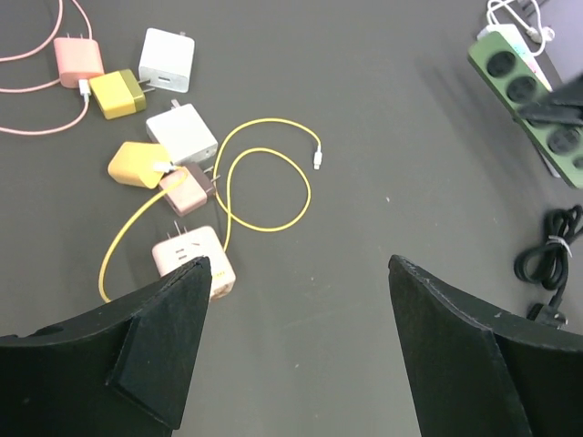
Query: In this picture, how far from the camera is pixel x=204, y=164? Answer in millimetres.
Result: About 402 millimetres from the camera.
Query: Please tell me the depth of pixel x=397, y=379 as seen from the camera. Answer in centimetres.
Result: 39.4 centimetres.
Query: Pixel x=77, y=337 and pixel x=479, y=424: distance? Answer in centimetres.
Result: Around 8.4 centimetres.
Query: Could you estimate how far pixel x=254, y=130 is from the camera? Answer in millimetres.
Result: That's 440 millimetres.
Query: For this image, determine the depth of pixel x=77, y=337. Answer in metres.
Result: That's 0.068 metres.
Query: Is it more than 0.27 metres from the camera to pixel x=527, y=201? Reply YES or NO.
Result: YES
